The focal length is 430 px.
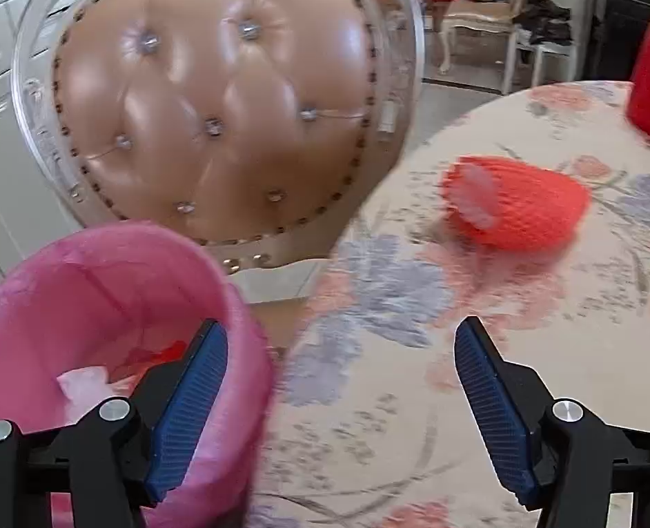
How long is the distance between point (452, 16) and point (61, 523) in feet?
9.33

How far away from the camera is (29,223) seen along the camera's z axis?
1.16 m

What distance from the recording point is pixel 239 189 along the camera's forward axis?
0.55 m

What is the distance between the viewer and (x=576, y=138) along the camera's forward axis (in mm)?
453

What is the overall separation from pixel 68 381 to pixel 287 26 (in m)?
0.45

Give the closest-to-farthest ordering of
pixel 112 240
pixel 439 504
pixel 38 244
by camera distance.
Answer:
pixel 439 504, pixel 112 240, pixel 38 244

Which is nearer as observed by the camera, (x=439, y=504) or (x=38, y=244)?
(x=439, y=504)

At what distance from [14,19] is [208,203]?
103.6 cm

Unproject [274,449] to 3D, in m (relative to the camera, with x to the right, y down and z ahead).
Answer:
(-0.030, 0.109, 0.231)

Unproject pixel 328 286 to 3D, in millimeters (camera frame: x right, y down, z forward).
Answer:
(2, 17, 318)

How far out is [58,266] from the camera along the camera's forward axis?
0.31 metres

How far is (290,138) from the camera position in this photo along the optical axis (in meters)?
0.51

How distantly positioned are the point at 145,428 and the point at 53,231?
4.944 feet

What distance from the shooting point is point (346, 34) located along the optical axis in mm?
457

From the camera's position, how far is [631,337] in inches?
9.97

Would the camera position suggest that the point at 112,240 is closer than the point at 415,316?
No

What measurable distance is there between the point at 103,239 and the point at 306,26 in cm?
33.2

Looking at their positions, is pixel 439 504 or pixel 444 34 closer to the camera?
pixel 439 504

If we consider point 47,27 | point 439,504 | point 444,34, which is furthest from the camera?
point 444,34

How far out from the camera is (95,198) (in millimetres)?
529

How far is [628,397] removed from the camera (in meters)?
0.22

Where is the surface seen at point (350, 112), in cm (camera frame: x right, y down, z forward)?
(3.2, -19.1, 51.6)

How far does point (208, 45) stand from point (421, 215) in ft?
1.02
